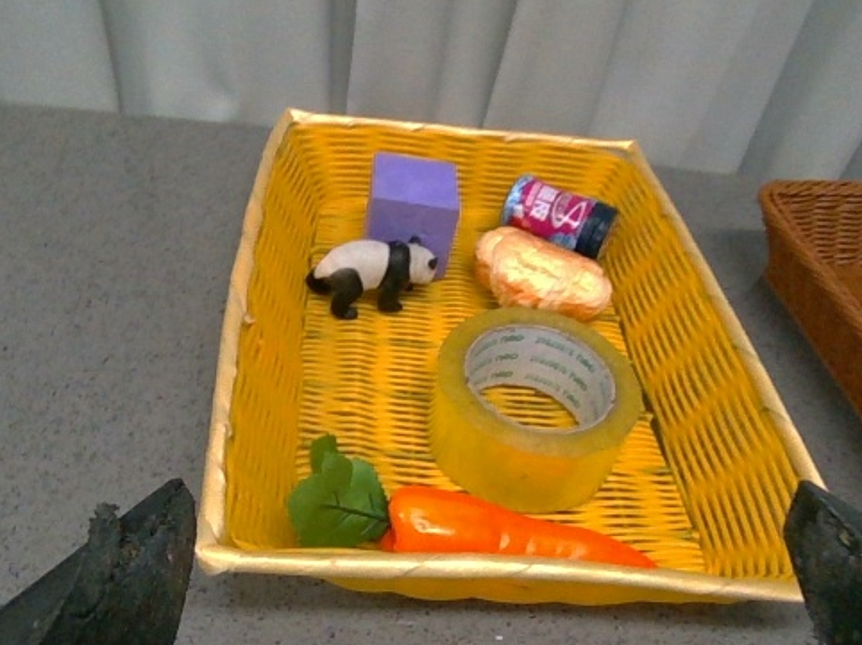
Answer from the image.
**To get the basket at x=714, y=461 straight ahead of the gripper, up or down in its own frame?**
down

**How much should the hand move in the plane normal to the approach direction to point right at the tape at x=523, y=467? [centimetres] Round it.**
right by 4 cm, down by 15 cm

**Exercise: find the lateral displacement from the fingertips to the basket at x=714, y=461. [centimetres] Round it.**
right by 16 cm

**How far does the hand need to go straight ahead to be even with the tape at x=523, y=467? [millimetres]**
206 mm

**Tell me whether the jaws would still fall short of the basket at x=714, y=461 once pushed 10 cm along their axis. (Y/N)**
Y

